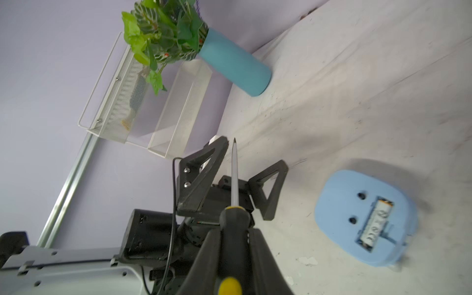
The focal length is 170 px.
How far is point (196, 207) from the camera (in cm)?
17.8
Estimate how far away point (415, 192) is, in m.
0.192
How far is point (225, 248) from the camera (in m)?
0.078
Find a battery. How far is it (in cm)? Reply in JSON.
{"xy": [376, 224], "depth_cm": 18.3}
